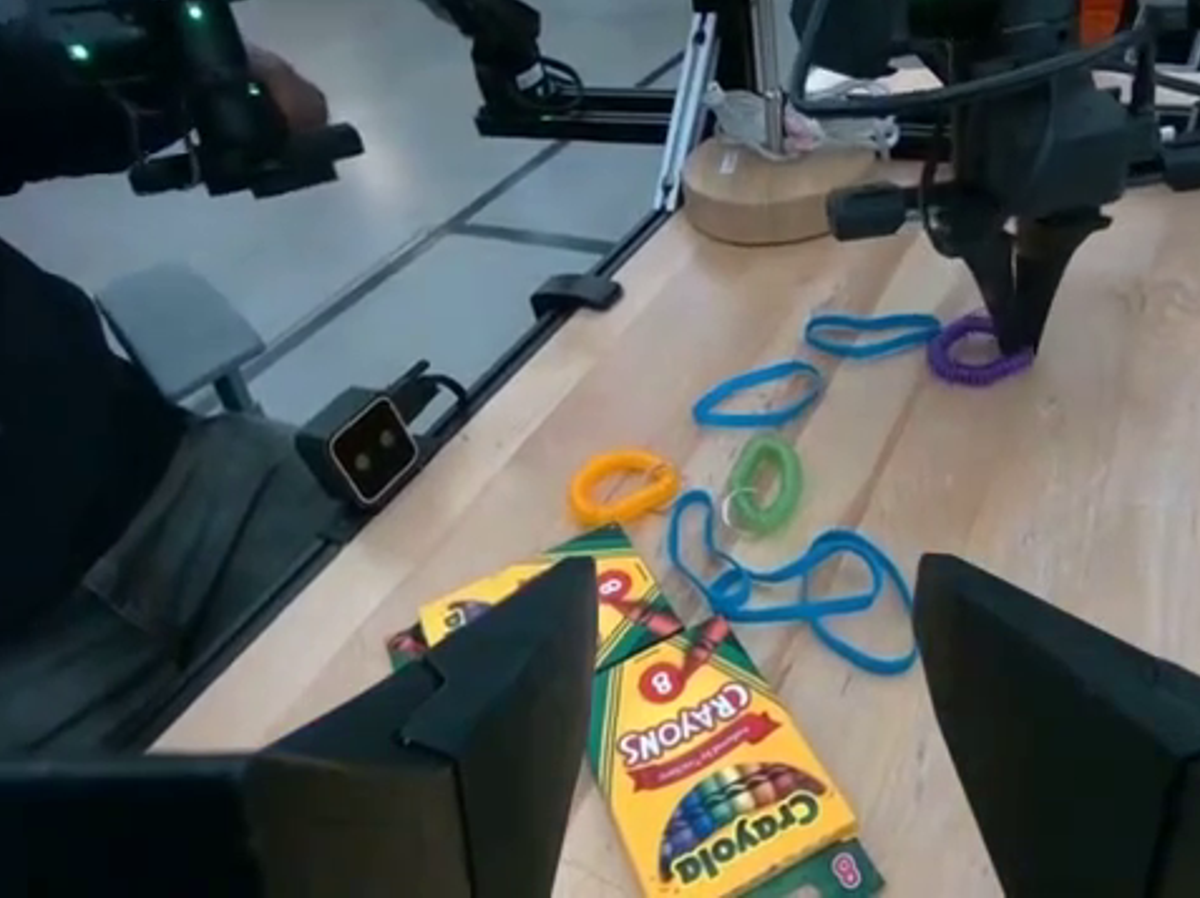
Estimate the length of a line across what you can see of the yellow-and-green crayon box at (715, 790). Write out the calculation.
Actual size ≈ 7.1 cm
Edges: (620, 833), (808, 749)
Size in the image = √((808 - 620)² + (833 - 749)²) = 206 px
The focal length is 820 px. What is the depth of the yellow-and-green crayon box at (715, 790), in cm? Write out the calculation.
Distance = focal length · actual size / size in the image = 820 · 7.1 / 206 = 28.3 cm
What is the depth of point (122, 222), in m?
2.804
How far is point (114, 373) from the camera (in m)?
0.608
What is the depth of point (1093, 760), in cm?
6.8
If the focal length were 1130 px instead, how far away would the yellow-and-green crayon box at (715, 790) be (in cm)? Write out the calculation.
Distance = focal length · actual size / size in the image = 1130 · 7.1 / 206 = 38.9 cm
